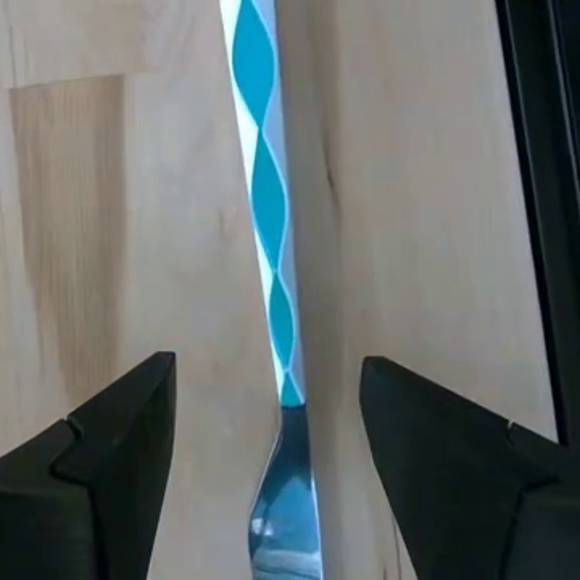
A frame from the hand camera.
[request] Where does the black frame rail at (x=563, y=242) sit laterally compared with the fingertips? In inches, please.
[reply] Just about 3 inches right.
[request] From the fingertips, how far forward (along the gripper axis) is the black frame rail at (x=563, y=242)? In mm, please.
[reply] About 38 millimetres along the axis.
